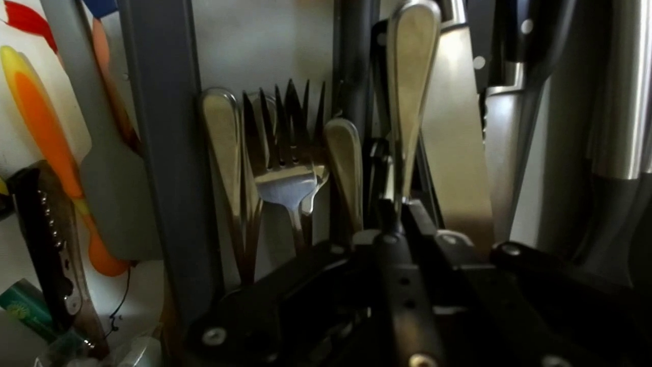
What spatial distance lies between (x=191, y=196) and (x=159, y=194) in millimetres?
27

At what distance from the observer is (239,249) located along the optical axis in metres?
0.269

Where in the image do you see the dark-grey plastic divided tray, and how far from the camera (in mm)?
(160, 127), 220 mm

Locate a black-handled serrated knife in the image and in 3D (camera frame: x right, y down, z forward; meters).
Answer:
(501, 142), at (0.112, -0.027, 0.240)

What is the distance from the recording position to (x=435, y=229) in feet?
0.450

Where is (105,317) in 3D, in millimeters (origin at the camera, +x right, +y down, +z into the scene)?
(-187, 111, 314)

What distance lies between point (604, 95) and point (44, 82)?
0.339 m

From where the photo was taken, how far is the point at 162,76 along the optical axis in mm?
215

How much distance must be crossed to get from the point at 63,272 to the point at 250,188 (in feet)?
0.547

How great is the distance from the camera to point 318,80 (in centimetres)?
23.8

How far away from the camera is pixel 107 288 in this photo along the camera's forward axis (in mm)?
303

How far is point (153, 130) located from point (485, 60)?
0.649 ft

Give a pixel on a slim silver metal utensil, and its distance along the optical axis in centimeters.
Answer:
[414, 77], 15.5 centimeters

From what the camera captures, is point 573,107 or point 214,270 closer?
point 573,107

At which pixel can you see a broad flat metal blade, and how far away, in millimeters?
(453, 132), 234 millimeters

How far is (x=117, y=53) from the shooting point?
0.749ft

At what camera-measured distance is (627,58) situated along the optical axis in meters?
0.193

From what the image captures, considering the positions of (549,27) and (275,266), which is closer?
(549,27)

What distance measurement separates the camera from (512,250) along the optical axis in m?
0.119

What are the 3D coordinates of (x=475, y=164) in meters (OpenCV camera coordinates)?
(0.096, -0.013, 0.242)

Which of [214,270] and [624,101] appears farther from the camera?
[214,270]
